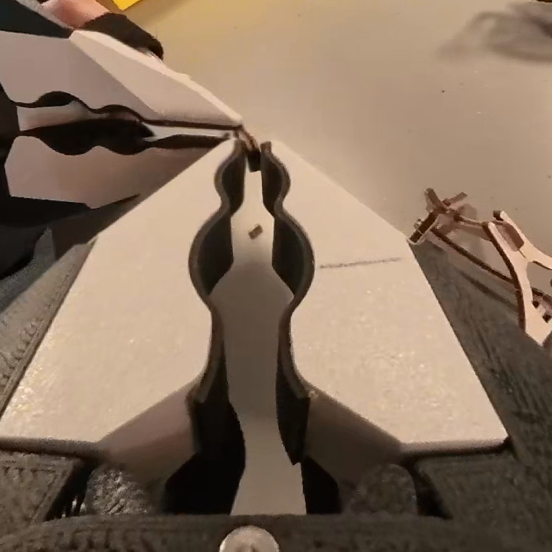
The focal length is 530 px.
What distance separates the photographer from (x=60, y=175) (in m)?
0.187

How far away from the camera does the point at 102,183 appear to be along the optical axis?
17.9 centimetres

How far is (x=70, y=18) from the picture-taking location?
214 mm

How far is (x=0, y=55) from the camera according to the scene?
0.582 feet

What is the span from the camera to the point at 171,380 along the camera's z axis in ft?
0.244

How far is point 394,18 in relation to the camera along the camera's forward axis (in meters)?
0.302

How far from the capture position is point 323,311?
8.5 centimetres

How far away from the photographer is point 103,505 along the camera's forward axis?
0.202 feet
